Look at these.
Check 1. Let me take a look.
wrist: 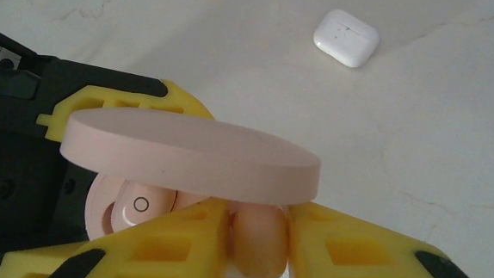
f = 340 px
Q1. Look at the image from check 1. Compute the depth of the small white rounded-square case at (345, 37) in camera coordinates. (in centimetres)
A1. 32.3 cm

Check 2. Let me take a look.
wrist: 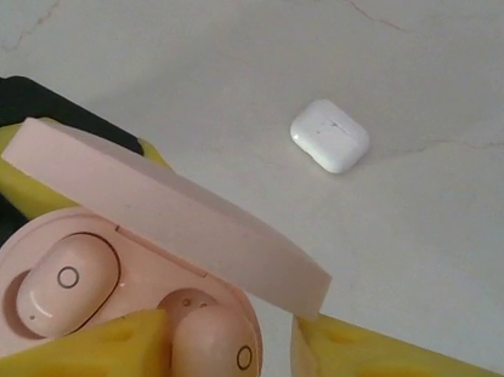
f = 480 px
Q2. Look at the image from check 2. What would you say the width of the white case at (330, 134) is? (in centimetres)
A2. 5.8 cm

